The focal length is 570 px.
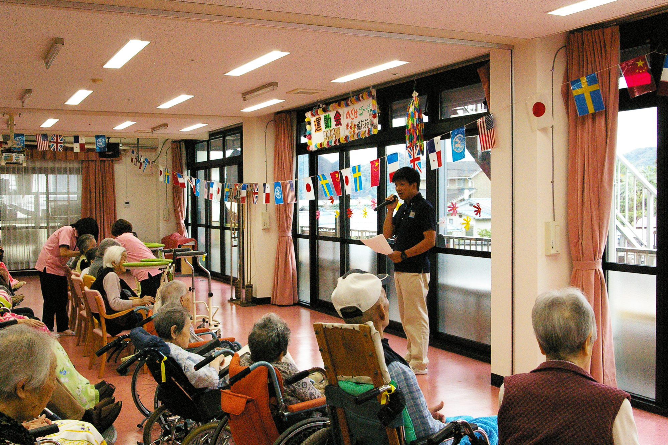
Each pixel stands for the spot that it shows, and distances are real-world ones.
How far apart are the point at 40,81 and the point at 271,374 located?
460 centimetres

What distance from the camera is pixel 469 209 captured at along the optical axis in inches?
216

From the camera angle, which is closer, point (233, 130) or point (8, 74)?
point (8, 74)

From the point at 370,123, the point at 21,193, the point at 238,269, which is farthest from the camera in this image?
the point at 21,193

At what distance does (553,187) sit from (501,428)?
2870 mm

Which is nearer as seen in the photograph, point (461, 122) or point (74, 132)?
point (461, 122)

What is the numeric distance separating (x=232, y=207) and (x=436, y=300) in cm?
425

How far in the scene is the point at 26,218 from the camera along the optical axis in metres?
11.8

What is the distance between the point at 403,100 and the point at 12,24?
12.5ft

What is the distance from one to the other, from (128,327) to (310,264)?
328cm

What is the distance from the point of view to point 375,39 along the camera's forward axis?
13.5 ft

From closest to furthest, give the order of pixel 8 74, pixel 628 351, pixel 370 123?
pixel 628 351
pixel 8 74
pixel 370 123

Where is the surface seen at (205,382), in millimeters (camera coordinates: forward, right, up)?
(2926, -666, -825)

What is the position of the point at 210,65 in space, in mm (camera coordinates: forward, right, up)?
(4965, -1080, 1374)

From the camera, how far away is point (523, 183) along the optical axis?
427 cm

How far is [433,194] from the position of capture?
5828 millimetres

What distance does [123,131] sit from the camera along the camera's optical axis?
387 inches

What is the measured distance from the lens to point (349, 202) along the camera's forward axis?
23.8 feet

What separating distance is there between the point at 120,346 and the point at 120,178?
10193 millimetres

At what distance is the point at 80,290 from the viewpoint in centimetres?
559

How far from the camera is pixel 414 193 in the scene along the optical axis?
4984mm

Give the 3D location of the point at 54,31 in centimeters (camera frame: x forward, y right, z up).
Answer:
(388, -191, 131)

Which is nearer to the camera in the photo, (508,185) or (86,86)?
(508,185)
